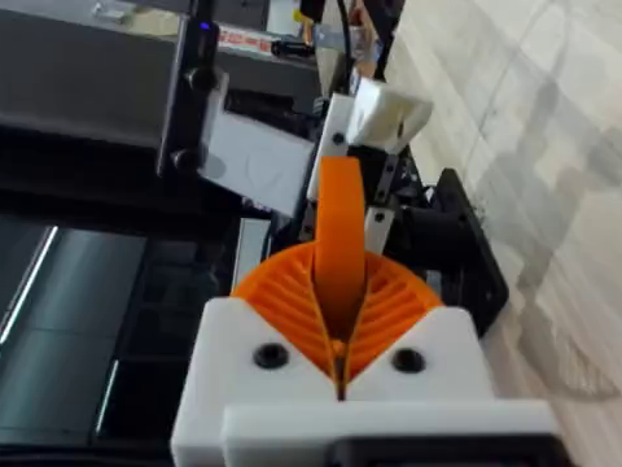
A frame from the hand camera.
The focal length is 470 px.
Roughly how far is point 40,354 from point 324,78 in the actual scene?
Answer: 2.52 m.
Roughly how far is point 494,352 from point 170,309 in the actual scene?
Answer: 3.42 m.
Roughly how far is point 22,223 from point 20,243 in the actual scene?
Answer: 0.18 m.
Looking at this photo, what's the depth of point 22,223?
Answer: 3.38 m.
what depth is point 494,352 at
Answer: 0.42 m.
